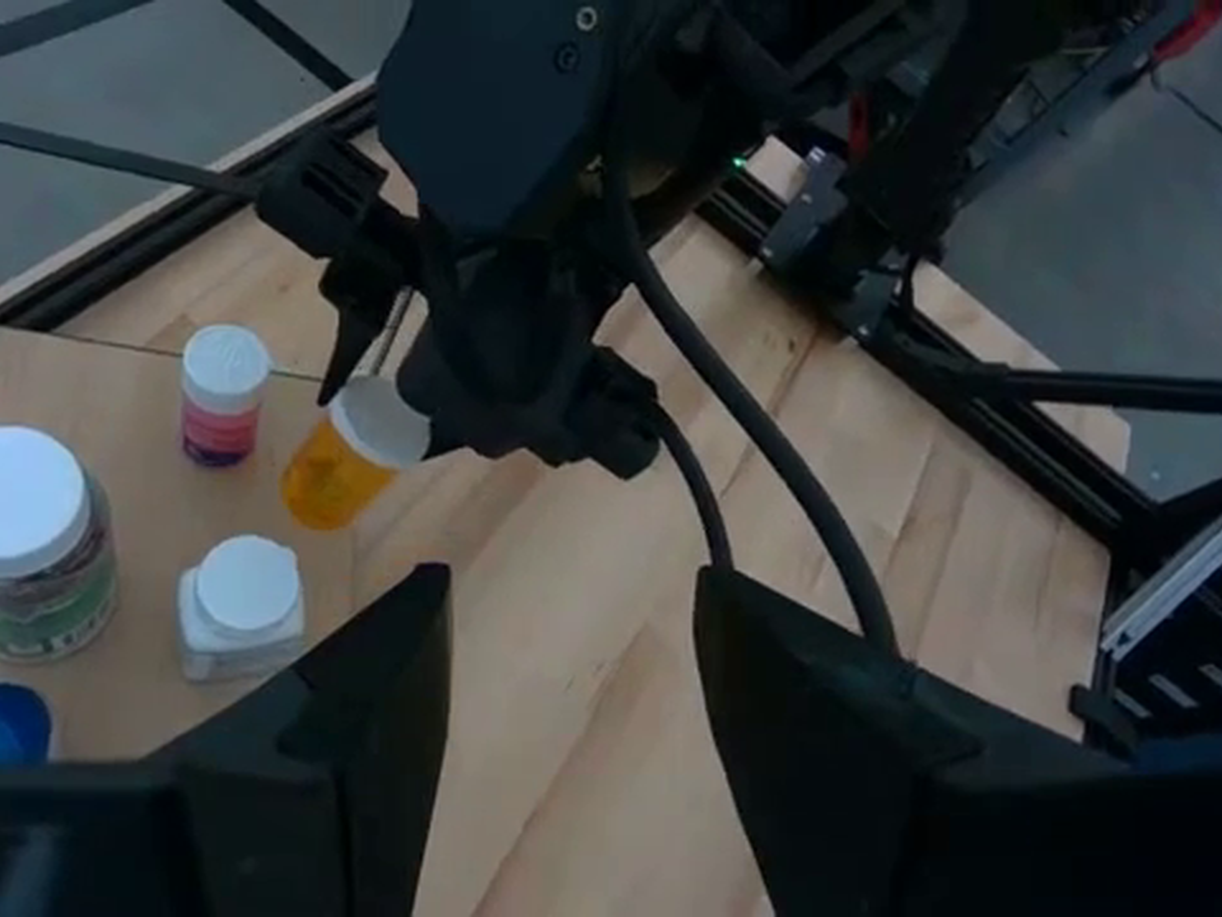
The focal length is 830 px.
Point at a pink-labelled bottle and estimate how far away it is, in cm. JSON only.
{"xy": [227, 355], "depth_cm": 37.6}
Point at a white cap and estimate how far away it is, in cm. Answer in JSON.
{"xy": [1, 500], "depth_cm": 27.5}
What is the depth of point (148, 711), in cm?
36.5
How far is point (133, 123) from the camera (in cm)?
165.5
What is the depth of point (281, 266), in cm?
55.7
